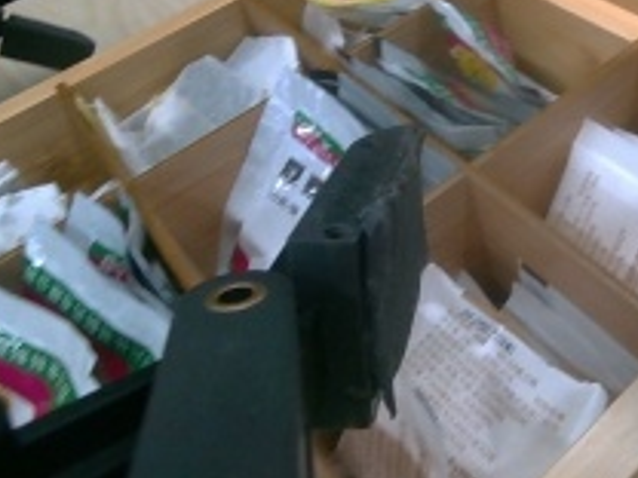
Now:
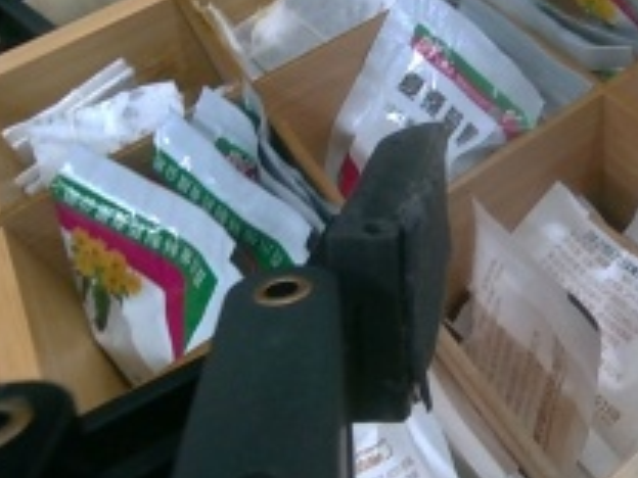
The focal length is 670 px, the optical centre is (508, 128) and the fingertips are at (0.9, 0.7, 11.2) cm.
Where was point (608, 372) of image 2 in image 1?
[482, 452]
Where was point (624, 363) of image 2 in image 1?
[496, 442]
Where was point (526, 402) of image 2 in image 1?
out of view
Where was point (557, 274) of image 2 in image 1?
[435, 355]
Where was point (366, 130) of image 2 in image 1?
[253, 218]
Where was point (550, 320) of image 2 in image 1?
[414, 410]
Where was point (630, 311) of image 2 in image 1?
[502, 388]
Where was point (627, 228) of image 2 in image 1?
[505, 302]
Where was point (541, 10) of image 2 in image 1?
[414, 91]
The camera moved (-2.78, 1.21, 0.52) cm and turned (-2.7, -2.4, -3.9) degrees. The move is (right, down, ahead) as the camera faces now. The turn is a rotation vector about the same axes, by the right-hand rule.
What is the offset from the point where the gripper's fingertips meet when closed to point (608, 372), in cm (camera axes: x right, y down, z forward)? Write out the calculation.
Match in image 1: (482, 452)
Lens distortion: small
Corrected for the turn = (482, 452) rotated by (2.7, 2.4, 3.9) degrees = (490, 412)
Shift in x = 490 - 608 = -118 px
Pixels from centre = 490 - 508 = -18 px
Depth = (focal length · move right - pixels from centre · move ahead) / shift = (670 · (-2.78) - (-18) · 0.52) / (-118) = (-1862.6 - (-9.36)) / (-118) = -1853.24 / (-118) = 15.7 cm
Right of the camera = (x - centre x) · depth / focal length = (608 - 508) · 15.7 / 670 = 2.3 cm
Down from the camera = (y - centre y) · depth / focal length = (372 - 128) · 15.7 / 670 = 5.7 cm
Offset = (right, down, depth) - fingertips = (2.3, 5.7, 15.7) - (0.9, 0.7, 11.2) = (1.4, 5.0, 4.5) cm
If I closed now, would that point be between the fingertips? no
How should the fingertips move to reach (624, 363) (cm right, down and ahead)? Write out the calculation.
Match in image 1: (496, 442)
Lens distortion: small
Corrected for the turn = (496, 442) rotated by (2.7, 2.4, 3.9) degrees = (504, 404)
Shift in x = 504 - 624 = -120 px
Pixels from centre = 504 - 508 = -4 px
Depth = (focal length · move right - pixels from centre · move ahead) / shift = (670 · (-2.78) - (-4) · 0.52) / (-120) = (-1862.6 - (-2.08)) / (-120) = -1860.52 / (-120) = 15.5 cm
Right of the camera = (x - centre x) · depth / focal length = (624 - 508) · 15.5 / 670 = 2.7 cm
Down from the camera = (y - centre y) · depth / focal length = (363 - 128) · 15.5 / 670 = 5.4 cm
Offset = (right, down, depth) - fingertips = (2.7, 5.4, 15.5) - (0.9, 0.7, 11.2) = (1.8, 4.7, 4.3) cm
If I closed now, would that point be between the fingertips? no
